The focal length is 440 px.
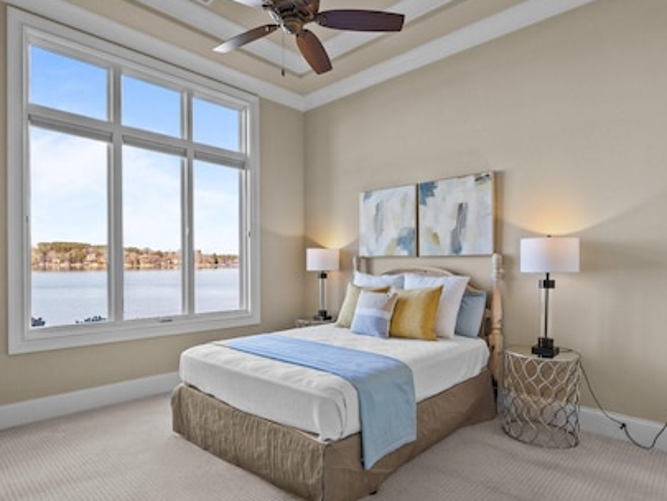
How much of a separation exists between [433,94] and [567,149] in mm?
1312

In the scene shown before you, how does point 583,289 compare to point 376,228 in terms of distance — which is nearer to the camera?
point 583,289

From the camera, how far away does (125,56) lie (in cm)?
377

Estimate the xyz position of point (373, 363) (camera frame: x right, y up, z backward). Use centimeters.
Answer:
(22, -66, -251)

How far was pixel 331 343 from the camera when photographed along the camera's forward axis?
3121 mm

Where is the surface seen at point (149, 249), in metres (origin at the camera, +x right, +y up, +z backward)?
(-1.72, 0.00, -4.00)

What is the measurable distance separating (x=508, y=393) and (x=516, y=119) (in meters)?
2.14

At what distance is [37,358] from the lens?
3.23m

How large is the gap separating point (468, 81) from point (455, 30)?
17.5 inches

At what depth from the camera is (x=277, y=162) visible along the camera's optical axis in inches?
198

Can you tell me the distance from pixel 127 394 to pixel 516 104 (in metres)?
4.04

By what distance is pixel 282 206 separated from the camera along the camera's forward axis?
5.06 meters

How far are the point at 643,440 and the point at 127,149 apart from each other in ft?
14.8

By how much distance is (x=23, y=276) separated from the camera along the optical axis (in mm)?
3176

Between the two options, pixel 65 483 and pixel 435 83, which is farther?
pixel 435 83

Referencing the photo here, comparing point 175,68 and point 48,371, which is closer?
point 48,371

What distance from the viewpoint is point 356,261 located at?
14.9ft

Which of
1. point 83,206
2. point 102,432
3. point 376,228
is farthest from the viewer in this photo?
point 376,228

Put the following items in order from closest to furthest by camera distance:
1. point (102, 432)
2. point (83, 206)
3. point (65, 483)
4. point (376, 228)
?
point (65, 483) < point (102, 432) < point (83, 206) < point (376, 228)

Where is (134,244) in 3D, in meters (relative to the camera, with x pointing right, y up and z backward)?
(-1.80, 0.05, -3.90)

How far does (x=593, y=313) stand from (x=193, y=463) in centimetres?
285

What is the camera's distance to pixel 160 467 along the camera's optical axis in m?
2.53

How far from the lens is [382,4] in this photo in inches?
143
